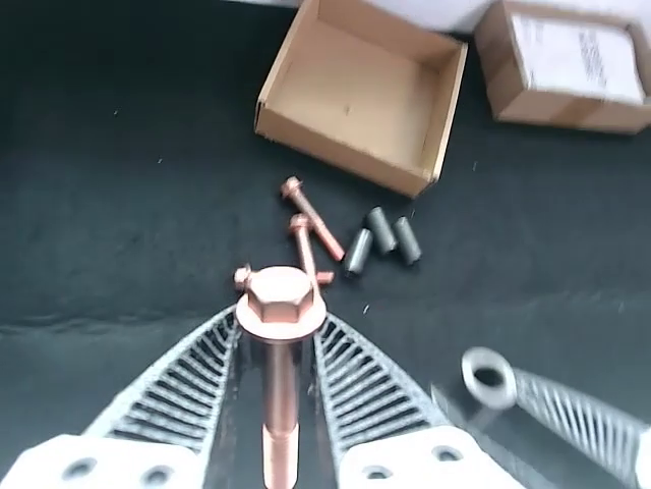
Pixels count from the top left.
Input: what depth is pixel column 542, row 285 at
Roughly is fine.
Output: Estimated at 41 cm.
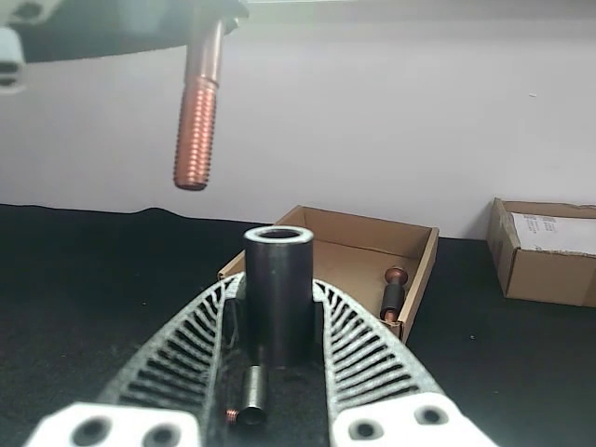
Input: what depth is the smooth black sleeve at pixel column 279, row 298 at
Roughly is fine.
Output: Estimated at 12 cm.
